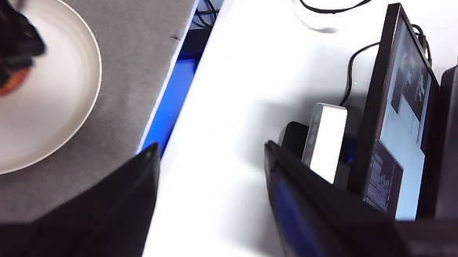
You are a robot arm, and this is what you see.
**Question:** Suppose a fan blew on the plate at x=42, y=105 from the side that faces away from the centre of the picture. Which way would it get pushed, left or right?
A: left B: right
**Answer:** B

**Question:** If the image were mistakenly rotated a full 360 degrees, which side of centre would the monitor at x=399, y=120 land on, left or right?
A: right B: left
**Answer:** A

